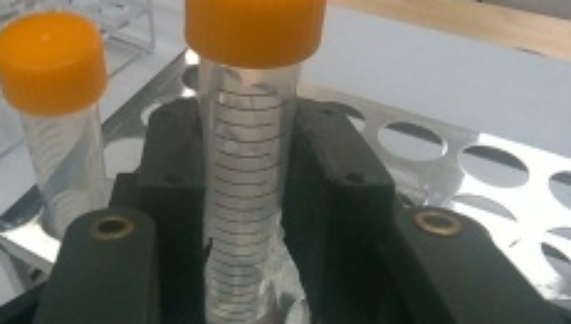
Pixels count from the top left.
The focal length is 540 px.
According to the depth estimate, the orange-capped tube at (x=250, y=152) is 80 mm from the camera.
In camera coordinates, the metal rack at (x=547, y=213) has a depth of 148 mm.
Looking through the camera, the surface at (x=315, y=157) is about 82 mm away.
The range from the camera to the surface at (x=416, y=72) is 328 mm.
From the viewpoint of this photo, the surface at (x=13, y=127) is 246 mm away.
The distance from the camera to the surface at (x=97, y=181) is 120 mm.
